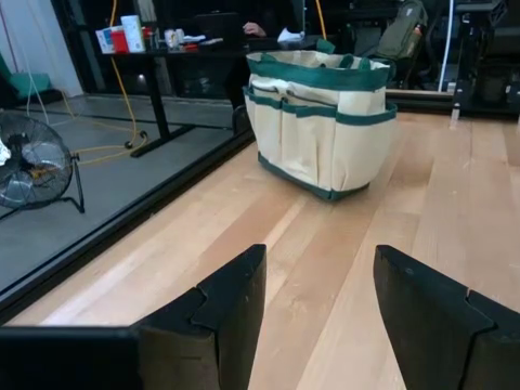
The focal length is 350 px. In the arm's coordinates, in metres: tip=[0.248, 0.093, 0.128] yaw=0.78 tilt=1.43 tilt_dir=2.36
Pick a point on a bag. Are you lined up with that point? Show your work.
Bag: pixel (315, 119)
Going straight down, the gripper lands: below the image
Offset right in the image: about 0.016 m
Offset up in the image: about 0.268 m
Image right, in the arm's axes = (cos(yaw), sin(yaw)) = (cos(0.78), sin(0.78)) = (0.711, 0.703)
Image up, in the arm's axes = (-sin(yaw), cos(yaw)) = (-0.703, 0.711)
Move = offset right * image right + offset up * image up = 0.016 * (0.711, 0.703) + 0.268 * (-0.703, 0.711) = (-0.177, 0.202) m
Goal = tip + move = (0.248, 0.093) + (-0.177, 0.202) = (0.071, 0.295) m
Distance to move = sqrt((-0.177)^2 + 0.202^2) = 0.269 m
Lined up (within 0.02 m)? 0.269 >= 0.02, so no
